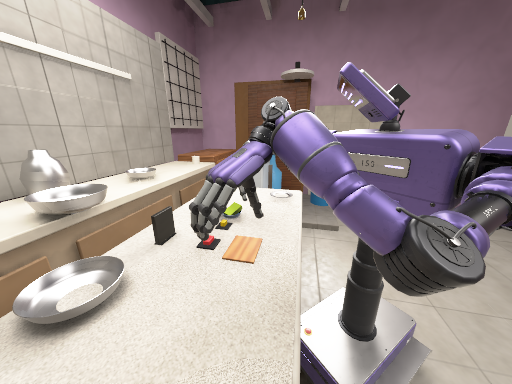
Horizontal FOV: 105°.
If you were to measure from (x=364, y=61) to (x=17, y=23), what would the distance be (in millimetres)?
4083

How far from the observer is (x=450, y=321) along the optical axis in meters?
1.473

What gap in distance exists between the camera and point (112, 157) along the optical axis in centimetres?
184.8

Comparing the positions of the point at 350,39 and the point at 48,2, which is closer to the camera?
the point at 48,2

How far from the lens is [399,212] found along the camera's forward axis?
1.143 ft

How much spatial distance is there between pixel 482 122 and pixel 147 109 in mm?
5025

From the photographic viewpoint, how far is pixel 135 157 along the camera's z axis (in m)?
2.105

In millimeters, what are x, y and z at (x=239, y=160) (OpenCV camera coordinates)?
(-43, -81, 506)

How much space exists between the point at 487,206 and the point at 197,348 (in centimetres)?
79.8

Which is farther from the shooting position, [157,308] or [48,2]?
[48,2]

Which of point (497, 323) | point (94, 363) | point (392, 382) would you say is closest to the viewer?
point (94, 363)

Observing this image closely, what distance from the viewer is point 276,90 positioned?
3573 mm

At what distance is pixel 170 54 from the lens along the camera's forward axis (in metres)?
3.039

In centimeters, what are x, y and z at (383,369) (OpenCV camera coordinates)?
(65.4, 91.1, 100.7)

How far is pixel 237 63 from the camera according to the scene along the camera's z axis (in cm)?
376.0

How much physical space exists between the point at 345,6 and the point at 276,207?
358.8 centimetres

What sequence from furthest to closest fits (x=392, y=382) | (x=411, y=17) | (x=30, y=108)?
(x=411, y=17)
(x=30, y=108)
(x=392, y=382)

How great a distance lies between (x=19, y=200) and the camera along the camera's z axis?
3.891 feet

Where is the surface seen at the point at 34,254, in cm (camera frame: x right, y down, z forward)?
(-101.7, 28.7, 90.1)

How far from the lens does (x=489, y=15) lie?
2836 millimetres

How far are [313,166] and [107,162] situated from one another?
2045 mm

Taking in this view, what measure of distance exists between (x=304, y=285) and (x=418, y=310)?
0.886 meters
